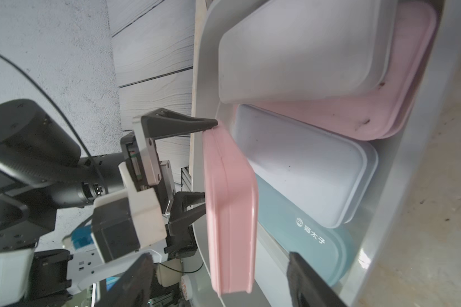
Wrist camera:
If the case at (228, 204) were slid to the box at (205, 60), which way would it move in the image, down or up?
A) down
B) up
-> B)
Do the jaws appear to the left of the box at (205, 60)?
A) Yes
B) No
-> B)
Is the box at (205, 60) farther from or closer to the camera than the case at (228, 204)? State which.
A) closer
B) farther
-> B)
